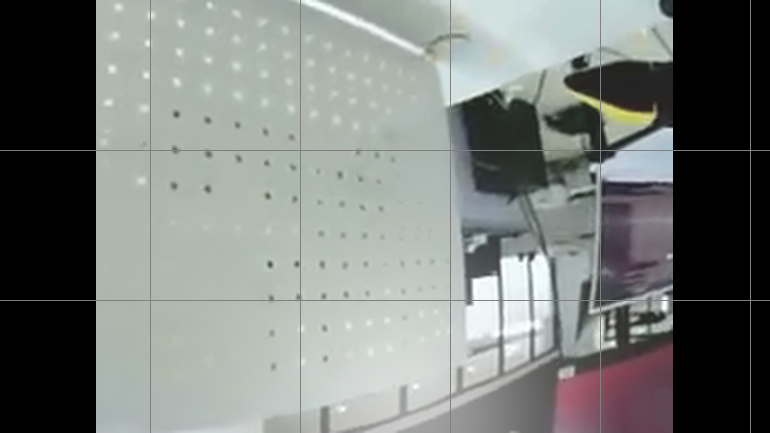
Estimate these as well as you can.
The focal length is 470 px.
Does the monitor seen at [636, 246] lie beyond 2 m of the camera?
no
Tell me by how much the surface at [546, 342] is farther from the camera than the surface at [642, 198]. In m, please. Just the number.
5.556
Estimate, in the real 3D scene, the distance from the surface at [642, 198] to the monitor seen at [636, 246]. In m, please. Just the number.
0.088
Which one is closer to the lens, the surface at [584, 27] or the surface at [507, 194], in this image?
surface at [584, 27]
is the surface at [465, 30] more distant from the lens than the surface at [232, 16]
yes
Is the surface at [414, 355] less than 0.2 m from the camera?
no
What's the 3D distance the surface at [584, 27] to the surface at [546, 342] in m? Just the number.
6.533
